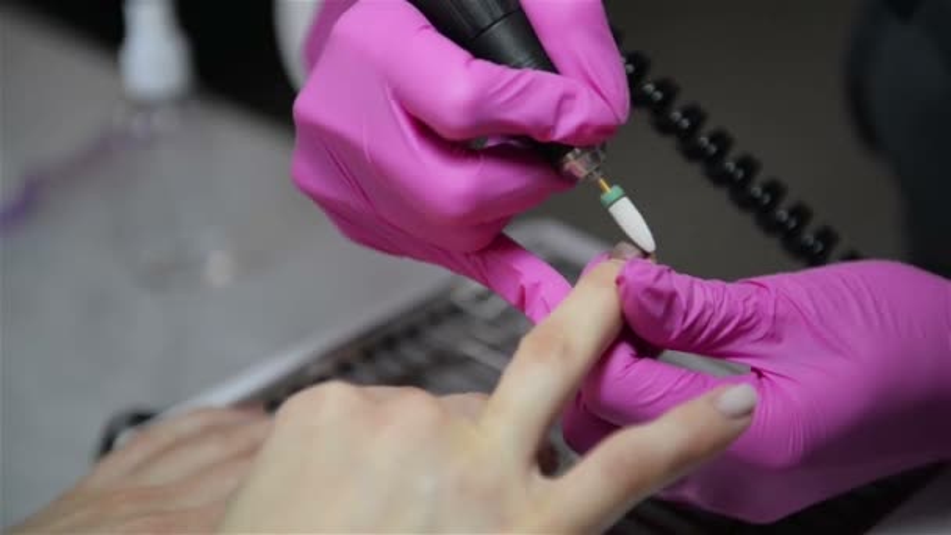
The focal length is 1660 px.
### Looking at this photo, what's the depth of the black coiled cord at pixel (731,168) (millimeters)?
708

